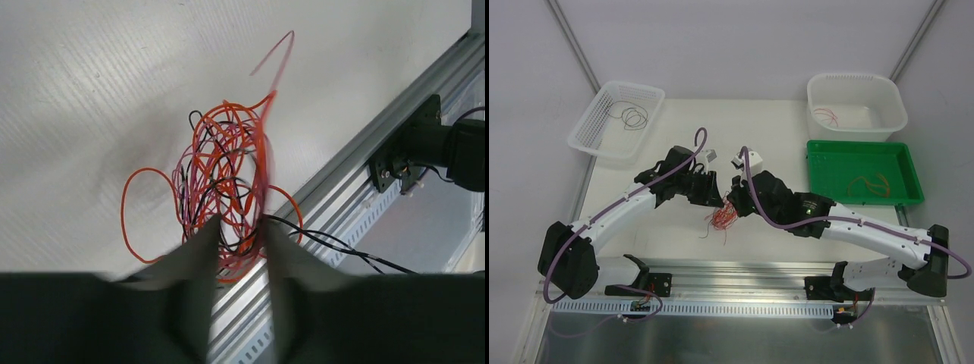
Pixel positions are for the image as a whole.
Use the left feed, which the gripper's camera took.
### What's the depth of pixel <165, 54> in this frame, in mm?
233 mm

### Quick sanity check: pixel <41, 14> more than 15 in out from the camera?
no

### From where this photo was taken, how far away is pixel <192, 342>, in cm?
7.1 cm

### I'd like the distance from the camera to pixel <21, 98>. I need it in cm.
19.1 cm

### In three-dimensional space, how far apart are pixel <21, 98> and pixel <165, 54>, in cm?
10.4 cm

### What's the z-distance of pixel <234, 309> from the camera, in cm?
35.3 cm

